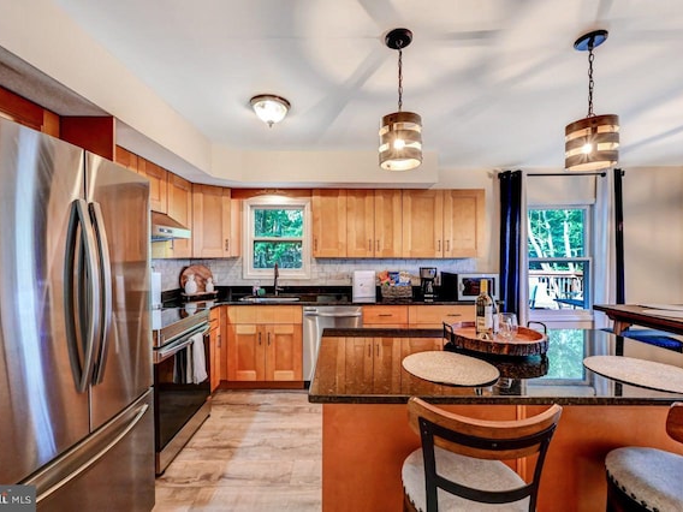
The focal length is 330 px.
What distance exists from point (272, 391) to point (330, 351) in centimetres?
208

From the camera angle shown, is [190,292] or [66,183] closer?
[66,183]

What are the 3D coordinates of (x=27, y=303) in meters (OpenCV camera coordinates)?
(-1.01, 0.15, 1.04)

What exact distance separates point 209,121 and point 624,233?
16.0 feet

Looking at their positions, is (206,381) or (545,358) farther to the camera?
(206,381)

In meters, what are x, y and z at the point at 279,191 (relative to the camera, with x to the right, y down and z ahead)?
(-0.72, -0.75, 3.81)

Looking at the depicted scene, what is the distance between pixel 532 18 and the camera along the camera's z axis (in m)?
1.55

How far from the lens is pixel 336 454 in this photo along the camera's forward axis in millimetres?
1358

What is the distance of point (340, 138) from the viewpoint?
3105mm

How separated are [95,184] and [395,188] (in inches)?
115

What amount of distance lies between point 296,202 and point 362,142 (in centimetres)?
110

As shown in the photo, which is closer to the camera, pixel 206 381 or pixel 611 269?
pixel 206 381

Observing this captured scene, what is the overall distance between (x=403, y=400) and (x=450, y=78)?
1.92m

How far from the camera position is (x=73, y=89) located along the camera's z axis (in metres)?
1.52

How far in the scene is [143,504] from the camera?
1639 millimetres

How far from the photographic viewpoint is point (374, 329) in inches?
79.1

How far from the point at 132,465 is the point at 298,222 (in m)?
2.86

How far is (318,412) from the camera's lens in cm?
291

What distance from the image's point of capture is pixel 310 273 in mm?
4027

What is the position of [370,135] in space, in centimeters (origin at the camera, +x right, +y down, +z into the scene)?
(27, -111, 302)

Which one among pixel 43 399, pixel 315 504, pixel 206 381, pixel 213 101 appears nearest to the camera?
pixel 43 399

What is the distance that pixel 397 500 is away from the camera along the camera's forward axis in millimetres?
1377

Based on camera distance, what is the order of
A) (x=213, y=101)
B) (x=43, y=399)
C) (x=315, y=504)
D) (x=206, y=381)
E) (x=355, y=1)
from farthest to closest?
(x=206, y=381) > (x=213, y=101) > (x=315, y=504) > (x=355, y=1) > (x=43, y=399)
